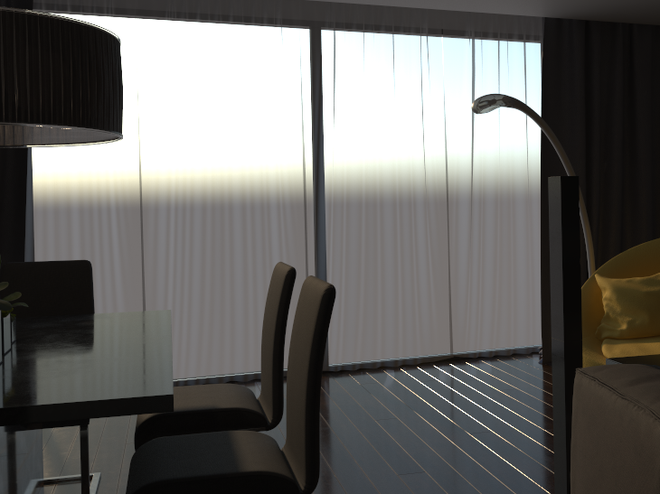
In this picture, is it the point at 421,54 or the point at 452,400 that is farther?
the point at 421,54

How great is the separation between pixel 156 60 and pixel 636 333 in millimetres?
3422

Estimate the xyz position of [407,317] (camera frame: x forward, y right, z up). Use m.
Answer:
(5.84, 0.57, -0.52)

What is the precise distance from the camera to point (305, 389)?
219 centimetres

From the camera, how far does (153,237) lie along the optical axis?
531 cm

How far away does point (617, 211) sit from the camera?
19.4 feet

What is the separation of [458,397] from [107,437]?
202 centimetres

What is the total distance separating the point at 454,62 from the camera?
5846mm

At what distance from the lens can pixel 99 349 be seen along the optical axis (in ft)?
8.17

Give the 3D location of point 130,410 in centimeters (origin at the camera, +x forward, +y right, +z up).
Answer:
(183, -44, -36)

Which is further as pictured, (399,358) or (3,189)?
(399,358)

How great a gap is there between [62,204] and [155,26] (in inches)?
50.9

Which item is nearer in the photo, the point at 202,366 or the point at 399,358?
the point at 202,366

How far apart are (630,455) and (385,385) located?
3316 mm

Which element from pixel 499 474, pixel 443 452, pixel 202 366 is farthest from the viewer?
pixel 202 366

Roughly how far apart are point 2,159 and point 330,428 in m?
2.52

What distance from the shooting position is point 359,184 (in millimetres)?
5635

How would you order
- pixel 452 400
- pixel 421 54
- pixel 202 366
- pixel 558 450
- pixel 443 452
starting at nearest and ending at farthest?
pixel 558 450 < pixel 443 452 < pixel 452 400 < pixel 202 366 < pixel 421 54

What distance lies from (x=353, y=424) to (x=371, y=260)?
1.63 m

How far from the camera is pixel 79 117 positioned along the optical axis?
2.28 m

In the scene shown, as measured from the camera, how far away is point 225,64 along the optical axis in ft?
17.7

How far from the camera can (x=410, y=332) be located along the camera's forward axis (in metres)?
5.83

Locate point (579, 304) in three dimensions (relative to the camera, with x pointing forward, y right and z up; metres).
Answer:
(2.76, 0.88, -0.20)
